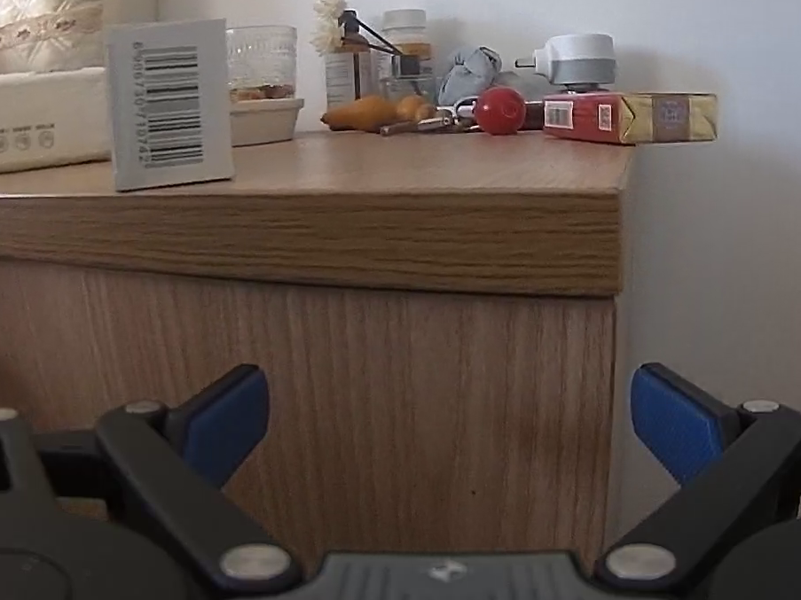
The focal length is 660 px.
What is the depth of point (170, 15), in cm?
69.4
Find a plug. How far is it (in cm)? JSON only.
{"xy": [577, 60], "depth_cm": 53.0}
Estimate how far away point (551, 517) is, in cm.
17.1
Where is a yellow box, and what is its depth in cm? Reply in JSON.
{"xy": [678, 118], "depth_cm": 27.4}
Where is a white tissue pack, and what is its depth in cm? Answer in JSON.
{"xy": [5, 124], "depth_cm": 31.9}
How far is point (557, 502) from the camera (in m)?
0.170
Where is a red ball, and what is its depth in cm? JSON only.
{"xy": [499, 109], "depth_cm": 38.8}
